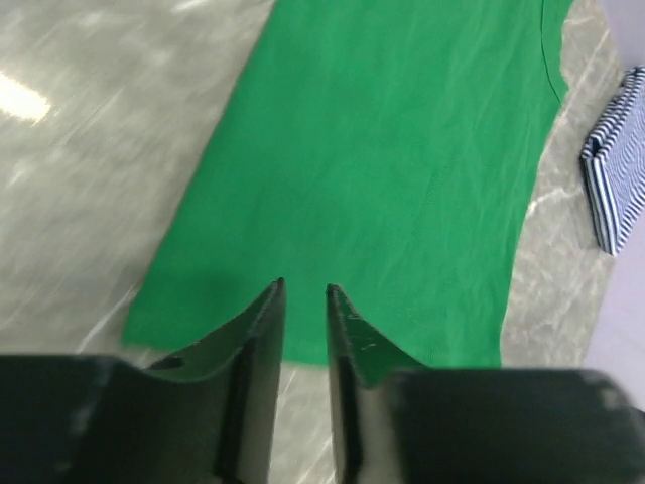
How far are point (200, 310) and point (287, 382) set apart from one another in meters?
0.091

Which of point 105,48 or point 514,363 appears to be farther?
point 514,363

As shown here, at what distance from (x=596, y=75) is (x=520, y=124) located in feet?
0.671

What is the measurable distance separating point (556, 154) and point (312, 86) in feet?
1.231

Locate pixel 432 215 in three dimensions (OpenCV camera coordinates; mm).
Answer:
(98, -26, 345)

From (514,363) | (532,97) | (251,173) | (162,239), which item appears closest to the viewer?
(162,239)

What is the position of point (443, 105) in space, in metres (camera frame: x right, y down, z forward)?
(0.104, -0.117, 0.331)

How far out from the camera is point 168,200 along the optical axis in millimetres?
209

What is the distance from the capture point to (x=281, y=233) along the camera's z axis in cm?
25.4

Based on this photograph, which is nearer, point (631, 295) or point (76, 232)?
point (76, 232)

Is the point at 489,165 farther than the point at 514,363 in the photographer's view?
No

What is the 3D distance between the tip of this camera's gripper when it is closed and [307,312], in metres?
0.133

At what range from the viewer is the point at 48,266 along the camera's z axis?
18.1 centimetres

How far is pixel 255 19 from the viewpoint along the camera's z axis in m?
0.221

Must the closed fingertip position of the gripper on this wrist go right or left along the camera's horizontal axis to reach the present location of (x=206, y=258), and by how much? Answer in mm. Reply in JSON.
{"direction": "left", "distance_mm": 60}

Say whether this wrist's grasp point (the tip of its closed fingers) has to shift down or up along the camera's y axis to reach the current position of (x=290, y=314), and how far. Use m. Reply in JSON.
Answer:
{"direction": "down", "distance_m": 0.030}

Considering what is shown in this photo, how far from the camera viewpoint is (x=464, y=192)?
36.8 cm

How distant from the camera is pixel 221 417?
0.080 m

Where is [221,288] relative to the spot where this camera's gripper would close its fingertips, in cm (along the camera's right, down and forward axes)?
(-5.4, 0.9, 8.6)

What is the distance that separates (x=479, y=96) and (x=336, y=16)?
174 mm

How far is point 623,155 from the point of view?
556 mm

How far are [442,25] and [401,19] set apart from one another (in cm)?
5.0

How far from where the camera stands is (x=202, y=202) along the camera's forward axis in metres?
0.220

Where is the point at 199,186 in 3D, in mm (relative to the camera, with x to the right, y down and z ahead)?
(-67, -32, 217)

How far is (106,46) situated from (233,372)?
0.172 meters

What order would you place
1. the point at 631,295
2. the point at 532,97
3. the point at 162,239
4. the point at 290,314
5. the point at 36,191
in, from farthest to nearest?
the point at 631,295
the point at 532,97
the point at 290,314
the point at 162,239
the point at 36,191

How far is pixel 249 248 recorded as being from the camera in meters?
0.242
